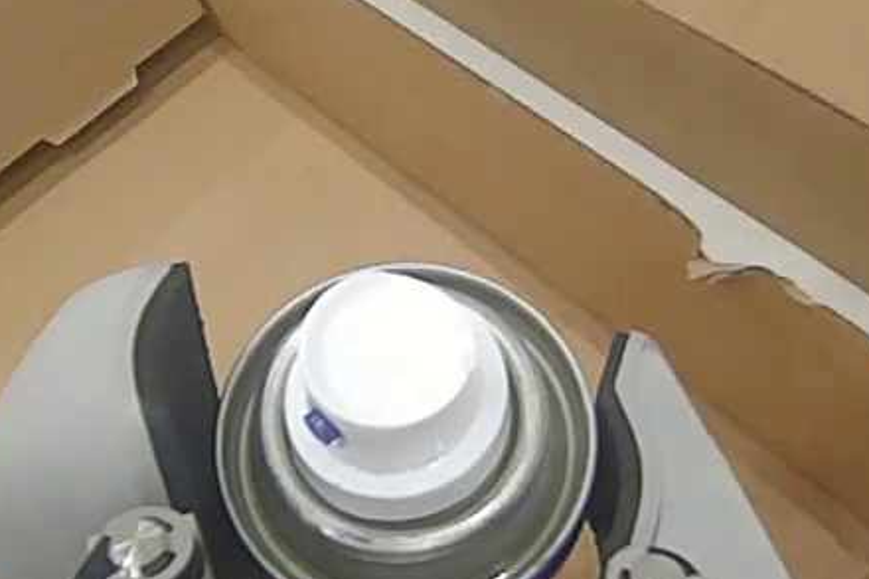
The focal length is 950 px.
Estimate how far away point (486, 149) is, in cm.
24.5
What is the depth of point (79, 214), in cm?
31.6
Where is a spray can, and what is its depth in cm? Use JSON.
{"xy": [401, 528], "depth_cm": 10.5}
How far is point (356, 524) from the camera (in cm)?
10.5
